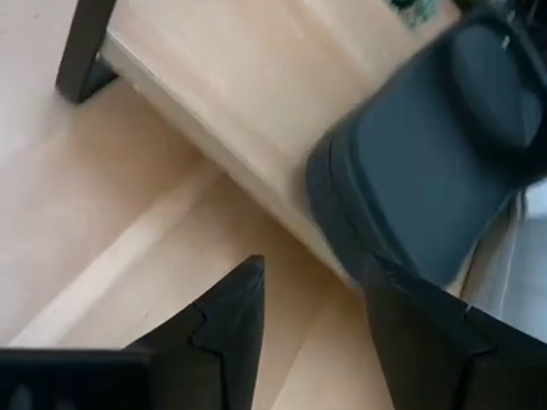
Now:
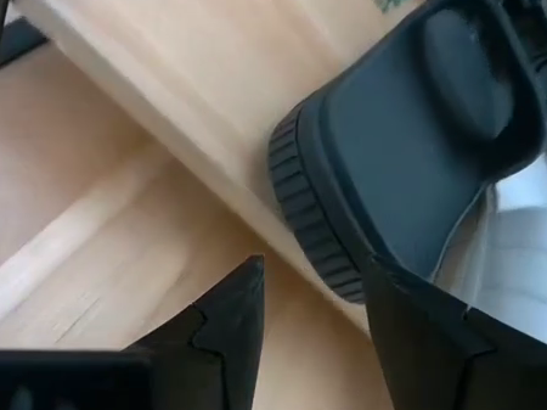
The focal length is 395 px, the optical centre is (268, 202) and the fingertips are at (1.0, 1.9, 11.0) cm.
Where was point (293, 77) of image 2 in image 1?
[327, 98]
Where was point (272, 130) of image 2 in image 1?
[310, 147]
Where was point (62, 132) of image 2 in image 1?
[132, 153]
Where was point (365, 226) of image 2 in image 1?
[386, 234]
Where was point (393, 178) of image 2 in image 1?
[419, 188]
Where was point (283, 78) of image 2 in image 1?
[319, 100]
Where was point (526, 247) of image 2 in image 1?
out of view
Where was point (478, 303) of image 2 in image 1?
[507, 302]
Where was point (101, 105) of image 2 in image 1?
[163, 129]
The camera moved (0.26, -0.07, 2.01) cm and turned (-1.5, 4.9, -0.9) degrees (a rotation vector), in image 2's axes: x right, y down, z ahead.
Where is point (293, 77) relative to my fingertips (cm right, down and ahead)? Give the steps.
In image 1: (327, 98)
Lens distortion: small, but there's too little parallax to triangulate reliably
Depth ≈ 18.1 cm
Right of the camera = (x − centre x) × depth / focal length = (293 − 268) × 18.1 / 395 = 1.1 cm
Down from the camera = (y − centre y) × depth / focal length = (77 − 202) × 18.1 / 395 = -5.7 cm
From the fingertips = (right, down, depth) − fingertips = (1.1, -5.7, 18.1) − (1.0, 1.9, 11.0) = (0.1, -7.6, 7.1) cm
Between the fingers? no
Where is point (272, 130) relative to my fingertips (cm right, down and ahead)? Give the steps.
In image 1: (310, 147)
Lens distortion: small
Without the rotation = (310, 147) rotated by (1.5, -4.9, 0.9) degrees = (277, 137)
Parallax in y = 137 − 130 = 7 px, too small to triangulate
Depth ≈ 15.9 cm
Right of the camera = (x − centre x) × depth / focal length = (272 − 268) × 15.9 / 395 = 0.2 cm
Down from the camera = (y − centre y) × depth / focal length = (130 − 202) × 15.9 / 395 = -2.9 cm
From the fingertips = (right, down, depth) − fingertips = (0.2, -2.9, 15.9) − (1.0, 1.9, 11.0) = (-0.8, -4.8, 4.9) cm
Between the fingers? no
